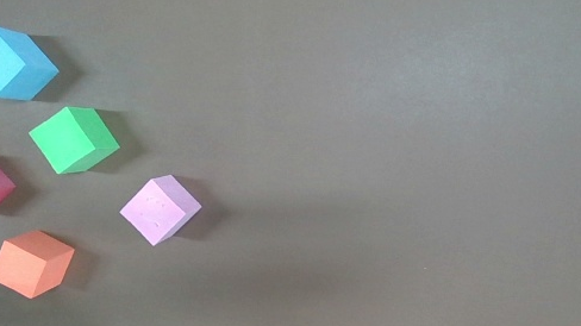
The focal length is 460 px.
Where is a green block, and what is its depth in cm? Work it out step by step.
Location: (75, 139)
Edge pixels: (47, 158), (102, 120)
Apparent span = sqrt((102 - 47)^2 + (158 - 120)^2) = 67 px
True span: about 8.2 cm
Depth = focal length * true span / apparent span = 460 * 8.2 / 67 = 56.3 cm
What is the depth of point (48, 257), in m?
0.600
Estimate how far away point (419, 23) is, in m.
0.569
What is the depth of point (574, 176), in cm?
59.9
